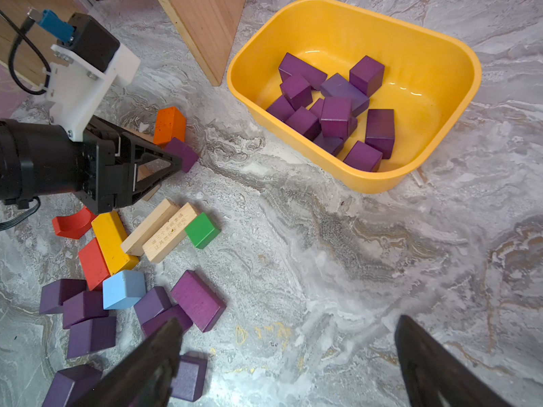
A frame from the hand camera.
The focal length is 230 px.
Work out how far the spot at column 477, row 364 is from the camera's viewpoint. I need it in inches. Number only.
7.0
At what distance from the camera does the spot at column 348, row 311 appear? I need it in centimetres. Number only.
21.8
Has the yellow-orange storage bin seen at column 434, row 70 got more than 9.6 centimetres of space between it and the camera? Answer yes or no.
Yes.
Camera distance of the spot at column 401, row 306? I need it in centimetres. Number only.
20.6
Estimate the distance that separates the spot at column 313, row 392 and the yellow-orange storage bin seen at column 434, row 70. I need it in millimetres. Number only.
322
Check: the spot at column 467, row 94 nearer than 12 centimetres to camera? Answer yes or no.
No.
